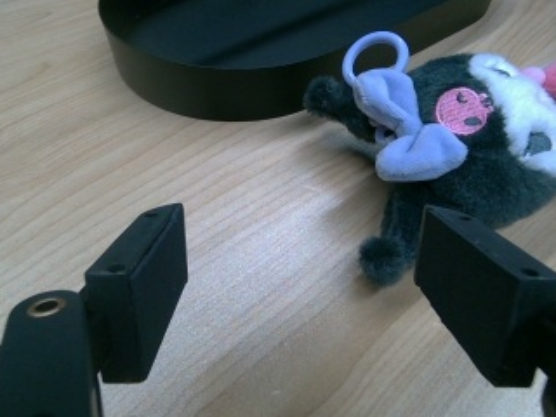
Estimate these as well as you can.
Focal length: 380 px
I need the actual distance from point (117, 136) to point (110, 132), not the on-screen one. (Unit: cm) 0.5 cm
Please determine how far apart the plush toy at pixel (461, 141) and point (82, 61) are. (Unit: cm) 21.3 cm
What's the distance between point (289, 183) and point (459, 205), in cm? 7.1 cm
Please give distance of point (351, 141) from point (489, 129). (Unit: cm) 6.8 cm
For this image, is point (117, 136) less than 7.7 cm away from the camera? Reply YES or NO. NO
